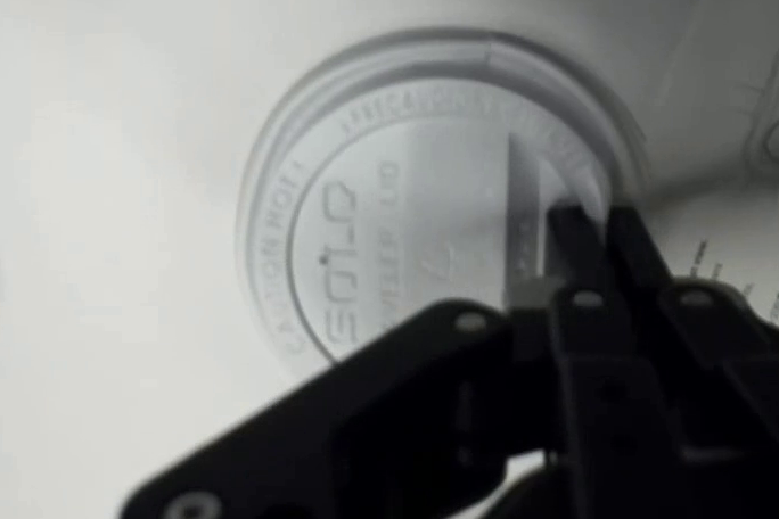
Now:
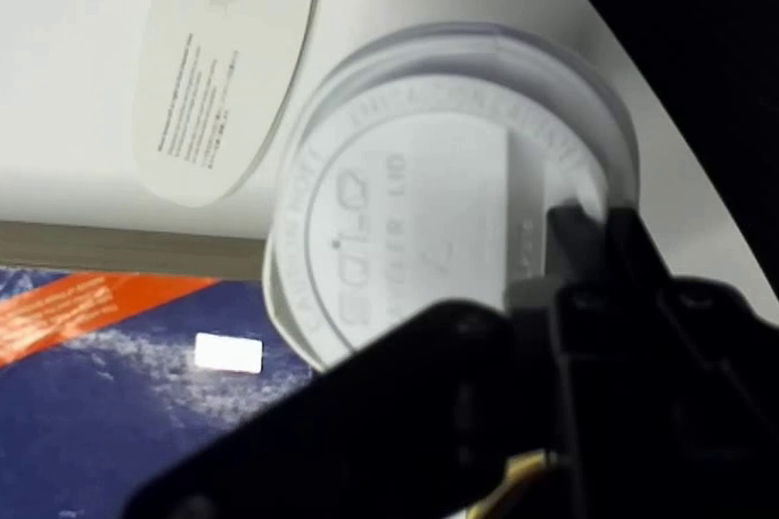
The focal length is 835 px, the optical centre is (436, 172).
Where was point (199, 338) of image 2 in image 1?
out of view
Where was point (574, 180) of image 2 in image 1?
moved
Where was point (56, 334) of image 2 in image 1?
out of view
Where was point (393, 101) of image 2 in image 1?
moved
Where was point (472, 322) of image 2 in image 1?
on the gripper
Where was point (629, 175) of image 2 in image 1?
moved
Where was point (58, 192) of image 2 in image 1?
out of view
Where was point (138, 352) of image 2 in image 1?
out of view
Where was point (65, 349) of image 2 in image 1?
out of view
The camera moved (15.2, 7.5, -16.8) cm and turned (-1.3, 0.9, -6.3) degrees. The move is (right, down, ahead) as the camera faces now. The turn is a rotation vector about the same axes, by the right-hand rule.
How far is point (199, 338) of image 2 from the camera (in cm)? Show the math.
Match in image 1: out of view, so can't triangulate
Depth: about 33.4 cm
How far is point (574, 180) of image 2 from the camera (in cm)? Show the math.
Match in image 1: it moved, so can't triangulate
Depth: about 17.8 cm
